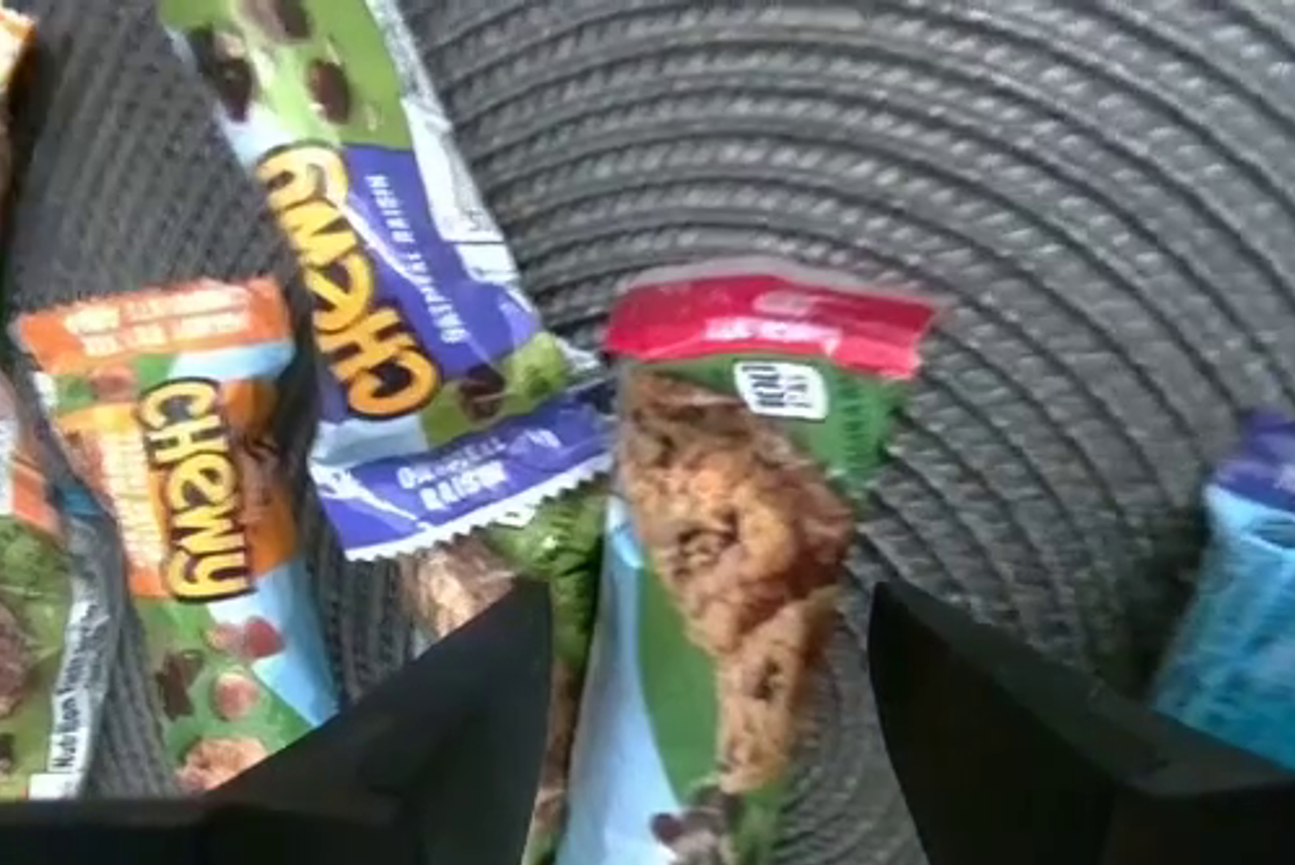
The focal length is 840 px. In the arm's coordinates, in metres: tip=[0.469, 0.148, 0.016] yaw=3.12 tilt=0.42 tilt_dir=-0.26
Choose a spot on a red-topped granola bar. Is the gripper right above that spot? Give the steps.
Red-topped granola bar: pixel (727, 531)
Spot straight below the gripper: (713, 611)
Offset right in the picture ≈ 0.005 m
Offset up in the picture ≈ 0.015 m
Picture right, in the arm's axes = (cos(yaw), sin(yaw)) = (cos(3.12), sin(3.12)) = (-1.000, 0.022)
Picture up, in the arm's axes = (-sin(yaw), cos(yaw)) = (-0.022, -1.000)
Move = offset right · picture right + offset up · picture up = 0.005 · (-1.000, 0.022) + 0.015 · (-0.022, -1.000) = (-0.005, -0.015) m
New position = tip + move = (0.469, 0.148) + (-0.005, -0.015) = (0.464, 0.133) m
Length of the move = √((-0.005)² + (-0.015)²) = 0.016 m
Lined up (within 0.02 m)? 0.016 < 0.02, so yes
